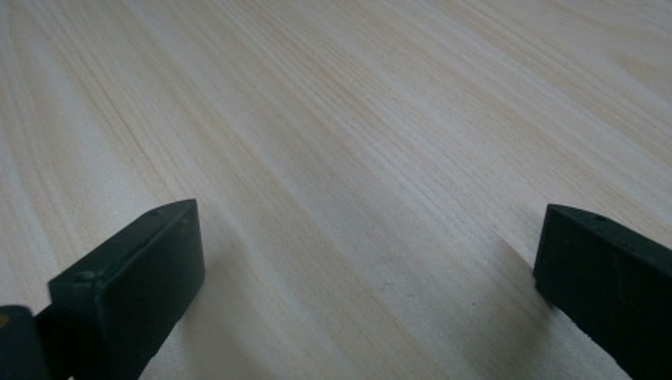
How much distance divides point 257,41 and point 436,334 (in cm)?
12.7

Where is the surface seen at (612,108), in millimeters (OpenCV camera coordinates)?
(101, -30, 124)

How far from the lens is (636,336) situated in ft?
0.21

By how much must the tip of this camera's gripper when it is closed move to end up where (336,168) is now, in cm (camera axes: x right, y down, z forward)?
(-0.8, -1.6, 0.4)

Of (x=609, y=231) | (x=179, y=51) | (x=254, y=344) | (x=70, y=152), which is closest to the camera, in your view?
(x=609, y=231)

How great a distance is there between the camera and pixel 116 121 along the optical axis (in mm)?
125

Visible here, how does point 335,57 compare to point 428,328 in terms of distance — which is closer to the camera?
point 428,328

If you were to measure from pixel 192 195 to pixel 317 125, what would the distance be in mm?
49

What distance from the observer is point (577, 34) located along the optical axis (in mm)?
141

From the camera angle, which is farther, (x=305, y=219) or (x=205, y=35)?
(x=205, y=35)

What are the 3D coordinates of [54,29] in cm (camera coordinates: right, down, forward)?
(-12.0, -6.9, 14.6)

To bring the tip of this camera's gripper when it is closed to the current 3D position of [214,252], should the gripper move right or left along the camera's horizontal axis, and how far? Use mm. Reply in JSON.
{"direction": "left", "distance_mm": 45}

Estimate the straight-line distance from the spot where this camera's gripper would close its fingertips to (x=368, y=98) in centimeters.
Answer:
4.6

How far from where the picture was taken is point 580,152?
0.386 ft

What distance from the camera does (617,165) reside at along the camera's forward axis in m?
0.12

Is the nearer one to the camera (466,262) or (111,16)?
(466,262)

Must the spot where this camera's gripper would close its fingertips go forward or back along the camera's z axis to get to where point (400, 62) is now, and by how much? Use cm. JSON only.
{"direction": "forward", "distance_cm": 2.4}

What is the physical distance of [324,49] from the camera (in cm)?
14.0

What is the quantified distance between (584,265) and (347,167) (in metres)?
0.07

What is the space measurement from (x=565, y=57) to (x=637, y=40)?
0.104ft

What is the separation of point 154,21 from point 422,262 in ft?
0.49

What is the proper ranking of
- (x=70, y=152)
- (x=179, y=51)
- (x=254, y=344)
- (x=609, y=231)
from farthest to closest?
(x=179, y=51), (x=70, y=152), (x=254, y=344), (x=609, y=231)

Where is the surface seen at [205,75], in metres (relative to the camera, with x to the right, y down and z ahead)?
(-0.051, -0.046, 0.135)

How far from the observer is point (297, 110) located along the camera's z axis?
0.416 feet

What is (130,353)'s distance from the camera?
0.196ft

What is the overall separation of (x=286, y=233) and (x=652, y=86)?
0.14m

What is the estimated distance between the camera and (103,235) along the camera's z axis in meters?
0.11
